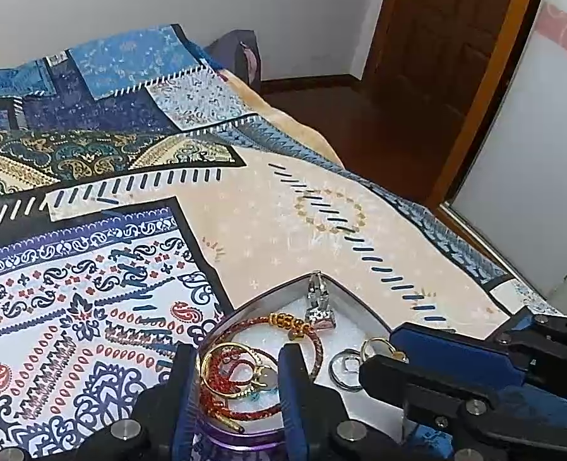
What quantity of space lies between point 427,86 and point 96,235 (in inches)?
76.78

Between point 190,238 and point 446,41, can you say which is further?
point 446,41

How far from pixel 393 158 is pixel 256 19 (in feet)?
2.883

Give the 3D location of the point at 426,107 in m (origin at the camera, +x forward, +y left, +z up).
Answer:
(1.855, -0.750, 0.640)

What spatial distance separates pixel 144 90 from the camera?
22.00 inches

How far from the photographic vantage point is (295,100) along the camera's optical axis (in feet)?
6.324

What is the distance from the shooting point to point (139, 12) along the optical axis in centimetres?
119.9

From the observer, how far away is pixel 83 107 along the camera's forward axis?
51.7 cm

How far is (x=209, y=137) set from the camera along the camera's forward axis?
493 millimetres

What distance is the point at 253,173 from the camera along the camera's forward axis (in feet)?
1.033

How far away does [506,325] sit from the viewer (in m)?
0.231

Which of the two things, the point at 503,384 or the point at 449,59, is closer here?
the point at 503,384

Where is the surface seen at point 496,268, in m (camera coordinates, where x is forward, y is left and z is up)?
(0.310, -0.192, -0.030)

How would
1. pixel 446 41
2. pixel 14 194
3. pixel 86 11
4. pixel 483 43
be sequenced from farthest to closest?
pixel 446 41 → pixel 483 43 → pixel 86 11 → pixel 14 194

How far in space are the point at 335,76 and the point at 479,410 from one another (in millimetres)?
2243

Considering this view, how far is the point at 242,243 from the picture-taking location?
25.2 cm

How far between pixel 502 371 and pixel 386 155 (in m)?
1.715

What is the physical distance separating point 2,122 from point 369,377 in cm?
56.9

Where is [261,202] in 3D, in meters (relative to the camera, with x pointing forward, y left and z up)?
(0.288, 0.016, 0.021)

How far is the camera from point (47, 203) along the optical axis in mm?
218

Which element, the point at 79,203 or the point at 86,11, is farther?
the point at 86,11

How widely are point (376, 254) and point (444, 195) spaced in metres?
1.092

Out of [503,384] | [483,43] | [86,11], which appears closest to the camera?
[503,384]
